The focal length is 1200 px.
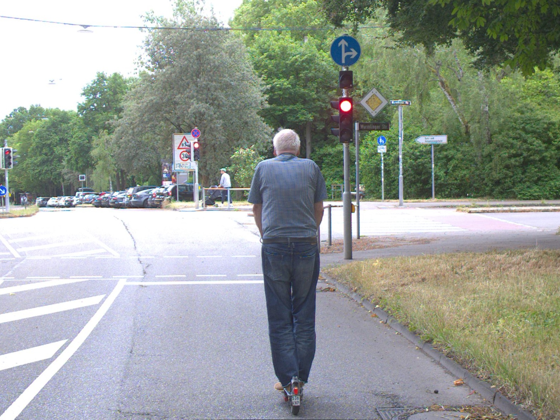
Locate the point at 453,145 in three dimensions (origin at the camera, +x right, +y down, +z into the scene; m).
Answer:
(8.03, -2.95, 55.42)

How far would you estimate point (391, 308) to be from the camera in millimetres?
14049

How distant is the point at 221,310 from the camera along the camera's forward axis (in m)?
15.0

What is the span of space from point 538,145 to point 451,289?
40699 mm

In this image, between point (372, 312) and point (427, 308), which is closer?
point (427, 308)

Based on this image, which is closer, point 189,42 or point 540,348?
point 540,348

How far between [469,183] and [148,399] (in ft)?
157

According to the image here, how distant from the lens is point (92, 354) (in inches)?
442

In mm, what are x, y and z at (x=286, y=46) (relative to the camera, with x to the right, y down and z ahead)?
(359, -9802, 72162)

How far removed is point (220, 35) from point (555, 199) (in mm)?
20702

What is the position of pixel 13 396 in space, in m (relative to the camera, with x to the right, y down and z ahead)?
(-1.98, 1.37, 8.90)

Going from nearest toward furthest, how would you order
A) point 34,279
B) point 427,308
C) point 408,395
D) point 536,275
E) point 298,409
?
point 298,409, point 408,395, point 427,308, point 536,275, point 34,279

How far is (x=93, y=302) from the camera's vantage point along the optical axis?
15.7 metres

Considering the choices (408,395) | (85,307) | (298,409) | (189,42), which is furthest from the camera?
(189,42)

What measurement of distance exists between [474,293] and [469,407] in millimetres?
4844

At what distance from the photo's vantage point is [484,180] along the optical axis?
54.3 m

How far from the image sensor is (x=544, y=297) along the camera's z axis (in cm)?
1208

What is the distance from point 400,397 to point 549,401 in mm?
1560

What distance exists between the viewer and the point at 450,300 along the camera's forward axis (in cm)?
1286

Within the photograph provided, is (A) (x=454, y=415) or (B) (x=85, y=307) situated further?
(B) (x=85, y=307)

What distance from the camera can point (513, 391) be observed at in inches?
323

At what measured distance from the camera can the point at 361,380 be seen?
30.8ft

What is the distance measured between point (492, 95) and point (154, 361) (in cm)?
4320
